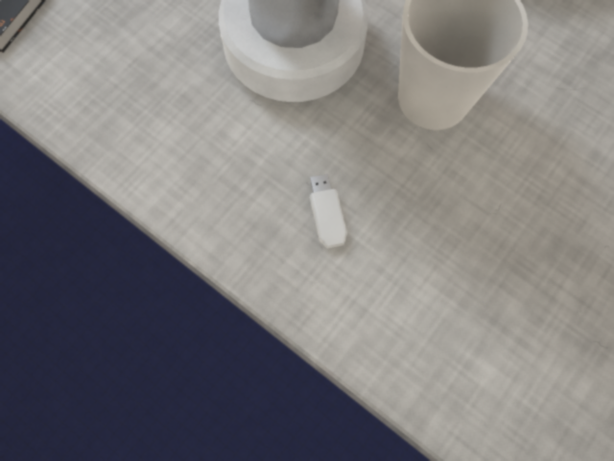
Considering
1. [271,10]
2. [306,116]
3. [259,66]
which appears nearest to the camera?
[271,10]

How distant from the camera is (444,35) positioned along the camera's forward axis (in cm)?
38.5

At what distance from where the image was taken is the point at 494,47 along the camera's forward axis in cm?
36.4

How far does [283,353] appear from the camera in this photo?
1.231m

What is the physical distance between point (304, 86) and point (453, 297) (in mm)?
167

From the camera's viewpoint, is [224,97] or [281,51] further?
[224,97]

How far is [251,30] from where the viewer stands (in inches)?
15.16

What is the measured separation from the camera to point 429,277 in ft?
1.204

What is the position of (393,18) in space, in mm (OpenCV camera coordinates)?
(64, -157, 432)

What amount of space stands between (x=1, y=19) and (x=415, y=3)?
0.946ft

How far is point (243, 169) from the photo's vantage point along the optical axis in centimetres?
39.0

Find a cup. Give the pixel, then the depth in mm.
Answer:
(456, 43), 389 mm

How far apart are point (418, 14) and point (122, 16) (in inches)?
8.59

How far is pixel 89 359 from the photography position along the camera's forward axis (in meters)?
1.222

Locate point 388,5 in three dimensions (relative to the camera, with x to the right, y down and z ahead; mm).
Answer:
(61, -168, 436)

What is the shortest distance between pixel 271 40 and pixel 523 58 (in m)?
0.184

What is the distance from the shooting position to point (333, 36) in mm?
384
